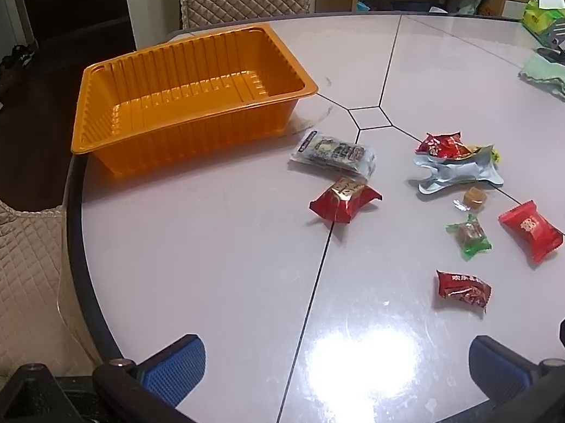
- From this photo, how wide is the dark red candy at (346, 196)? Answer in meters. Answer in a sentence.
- The dark red candy at (346, 196) is roughly 0.035 meters across.
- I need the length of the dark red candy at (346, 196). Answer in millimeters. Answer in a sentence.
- The estimate for the length of the dark red candy at (346, 196) is 54 millimeters.
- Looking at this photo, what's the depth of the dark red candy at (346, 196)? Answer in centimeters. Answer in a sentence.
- The estimated depth of the dark red candy at (346, 196) from the camera is 37.2 centimeters.
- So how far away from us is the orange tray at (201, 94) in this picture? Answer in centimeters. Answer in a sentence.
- Relative to the camera, the orange tray at (201, 94) sits at a depth of 52.0 centimeters.
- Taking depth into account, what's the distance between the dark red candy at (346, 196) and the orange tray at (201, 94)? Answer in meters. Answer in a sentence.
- The direct distance between the dark red candy at (346, 196) and the orange tray at (201, 94) works out to 0.298 meters.
